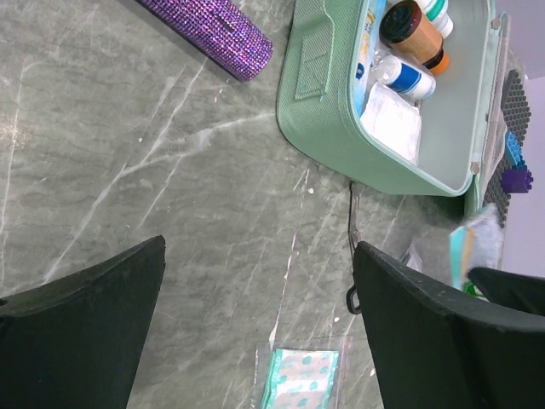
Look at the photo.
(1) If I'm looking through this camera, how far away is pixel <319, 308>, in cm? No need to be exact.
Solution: 34
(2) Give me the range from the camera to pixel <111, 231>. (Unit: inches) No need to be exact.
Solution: 8
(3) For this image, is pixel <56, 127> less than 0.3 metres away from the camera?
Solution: Yes.
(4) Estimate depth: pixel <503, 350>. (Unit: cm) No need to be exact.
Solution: 5
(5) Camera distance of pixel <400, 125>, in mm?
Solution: 370
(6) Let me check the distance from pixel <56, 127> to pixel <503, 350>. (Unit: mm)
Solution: 224
